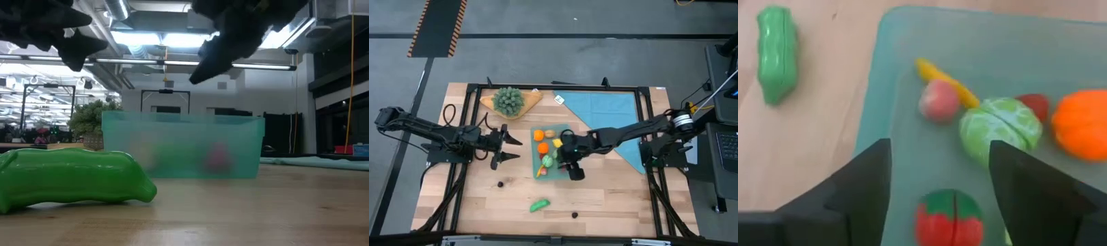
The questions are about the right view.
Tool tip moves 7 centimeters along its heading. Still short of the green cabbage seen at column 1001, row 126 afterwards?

yes

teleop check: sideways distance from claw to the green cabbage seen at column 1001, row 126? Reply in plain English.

Measured left/right from the fingertips, the green cabbage seen at column 1001, row 126 sits 5 centimeters right.

